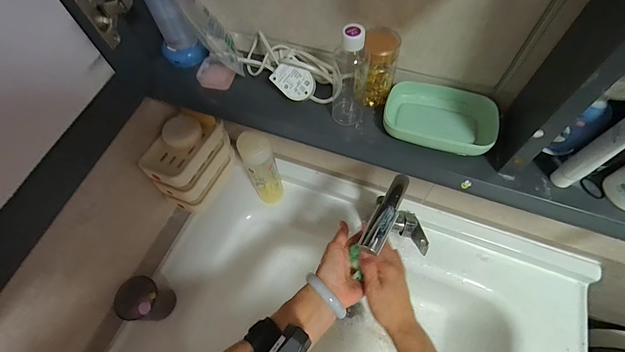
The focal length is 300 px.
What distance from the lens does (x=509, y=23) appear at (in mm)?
292

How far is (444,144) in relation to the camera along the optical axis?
1.135ft

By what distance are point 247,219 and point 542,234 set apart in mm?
585

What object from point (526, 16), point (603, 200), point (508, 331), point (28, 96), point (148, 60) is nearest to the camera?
point (28, 96)

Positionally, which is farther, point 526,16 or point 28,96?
point 526,16

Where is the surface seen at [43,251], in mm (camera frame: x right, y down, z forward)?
(-340, 95, 381)

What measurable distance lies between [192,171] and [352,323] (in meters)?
0.490

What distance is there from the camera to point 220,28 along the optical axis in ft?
1.266

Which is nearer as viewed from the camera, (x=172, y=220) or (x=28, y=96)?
(x=28, y=96)

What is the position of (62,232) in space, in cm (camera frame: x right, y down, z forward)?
(-33.1, 7.5, 39.9)

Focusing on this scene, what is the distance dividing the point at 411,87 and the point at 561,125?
166 mm

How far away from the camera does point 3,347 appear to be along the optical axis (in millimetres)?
373

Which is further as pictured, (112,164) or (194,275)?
(194,275)

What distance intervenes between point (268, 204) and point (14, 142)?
468 mm

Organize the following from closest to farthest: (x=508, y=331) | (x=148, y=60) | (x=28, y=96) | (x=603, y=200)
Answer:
(x=28, y=96), (x=603, y=200), (x=148, y=60), (x=508, y=331)

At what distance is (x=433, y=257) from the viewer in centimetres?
62.5

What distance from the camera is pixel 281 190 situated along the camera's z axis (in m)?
0.696

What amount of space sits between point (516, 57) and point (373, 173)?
0.330 m

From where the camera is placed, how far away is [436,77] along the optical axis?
0.373 metres

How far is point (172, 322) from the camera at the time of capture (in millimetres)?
579

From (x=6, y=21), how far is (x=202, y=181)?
359 mm

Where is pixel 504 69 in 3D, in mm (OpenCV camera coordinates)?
(211, -117, 332)

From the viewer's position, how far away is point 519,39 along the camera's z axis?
0.300m
